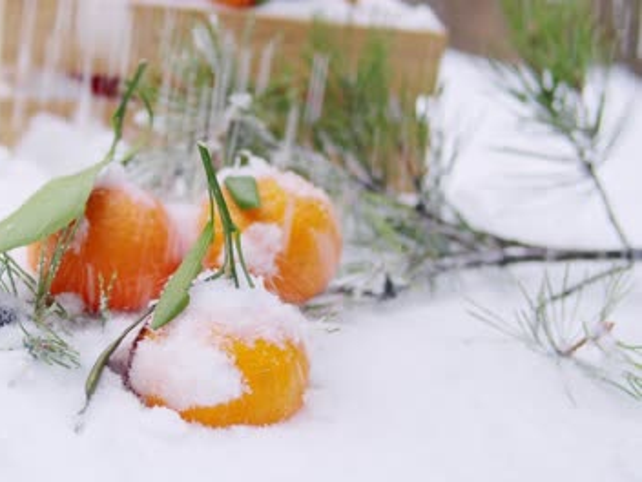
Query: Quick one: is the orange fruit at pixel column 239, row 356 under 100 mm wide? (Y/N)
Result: Y.
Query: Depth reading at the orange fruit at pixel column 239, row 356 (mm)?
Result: 477
